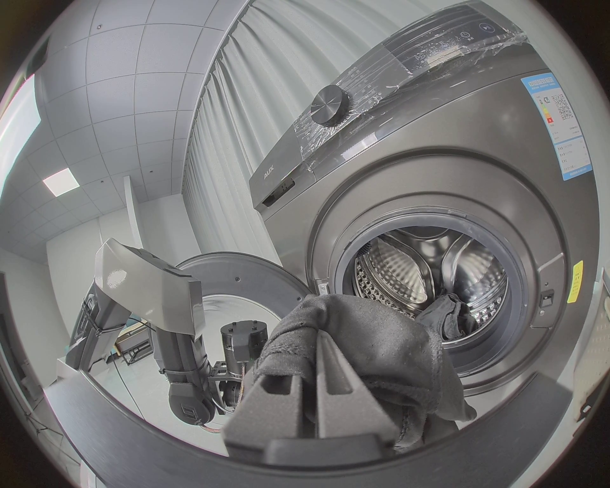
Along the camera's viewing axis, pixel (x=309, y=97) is 74.0 cm out.
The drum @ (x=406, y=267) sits 48.9 cm from the camera.
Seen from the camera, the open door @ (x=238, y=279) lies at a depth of 31.3 cm.
